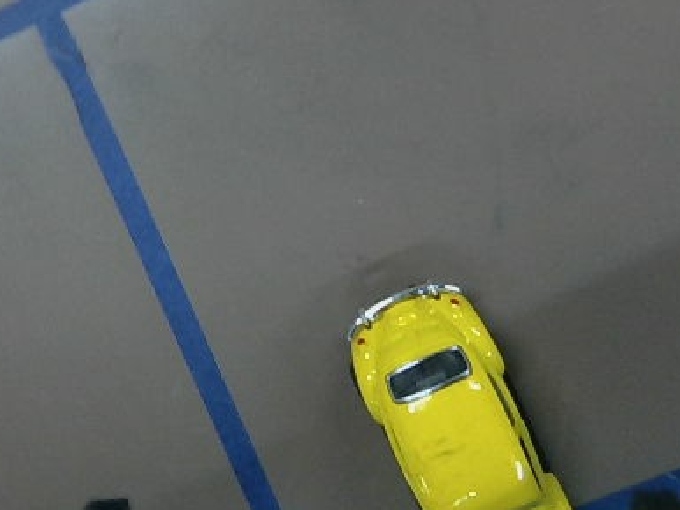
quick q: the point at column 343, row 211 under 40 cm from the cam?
Yes

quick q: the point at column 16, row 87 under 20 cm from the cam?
No

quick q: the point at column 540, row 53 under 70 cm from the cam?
Yes

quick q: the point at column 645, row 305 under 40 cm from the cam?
Yes

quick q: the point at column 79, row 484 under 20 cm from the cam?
No

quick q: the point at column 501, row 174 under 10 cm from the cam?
No

